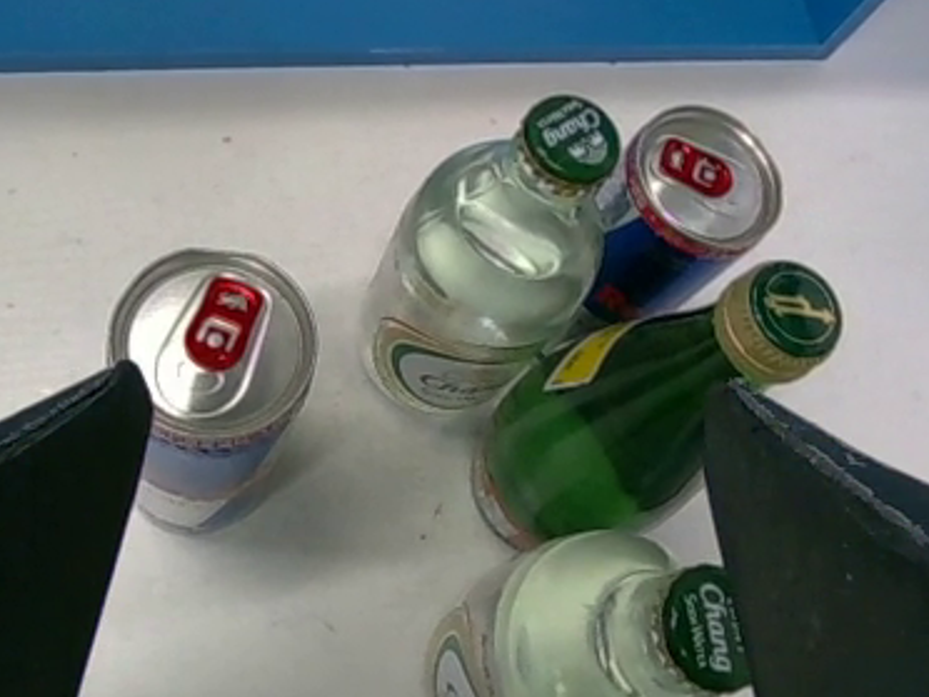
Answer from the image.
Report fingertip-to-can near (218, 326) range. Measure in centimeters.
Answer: 11.1 cm
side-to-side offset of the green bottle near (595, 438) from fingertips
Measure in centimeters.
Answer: 4.5 cm to the right
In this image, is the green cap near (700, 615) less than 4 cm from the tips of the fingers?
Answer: no
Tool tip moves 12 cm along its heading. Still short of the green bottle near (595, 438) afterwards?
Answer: no
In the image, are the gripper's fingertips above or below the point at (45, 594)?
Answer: above
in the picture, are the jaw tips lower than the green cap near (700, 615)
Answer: no
